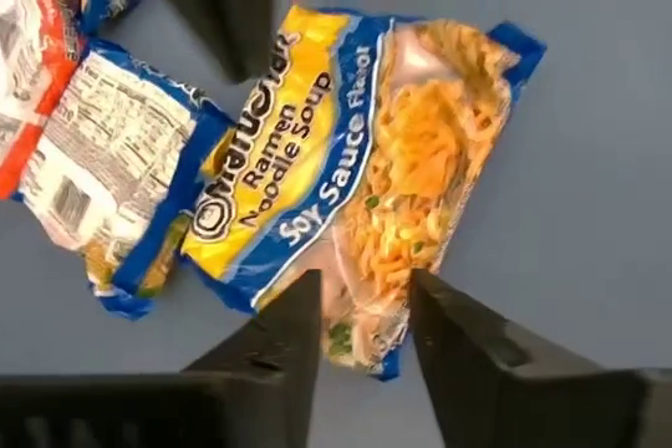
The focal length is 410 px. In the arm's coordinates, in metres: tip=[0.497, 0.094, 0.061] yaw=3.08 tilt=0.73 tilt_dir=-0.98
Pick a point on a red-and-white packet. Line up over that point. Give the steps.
Red-and-white packet: pixel (6, 93)
Going straight down, the gripper lands at: (428, 294)
Error right in the image ≈ -0.232 m
Error up in the image ≈ 0.116 m
Image right, in the arm's axes = (cos(yaw), sin(yaw)) = (cos(3.08), sin(3.08)) = (-0.998, 0.062)
Image up, in the arm's axes = (-sin(yaw), cos(yaw)) = (-0.062, -0.998)
Move = error right × image right + error up × image up = -0.232 × (-0.998, 0.062) + 0.116 × (-0.062, -0.998) = (0.224, -0.130) m
New position = tip + move = (0.497, 0.094) + (0.224, -0.130) = (0.721, -0.036) m
Distance to move = √(0.224² + (-0.130)²) = 0.259 m
Lined up to begin with (within 0.02 m)? 0.259 ≥ 0.02, so no
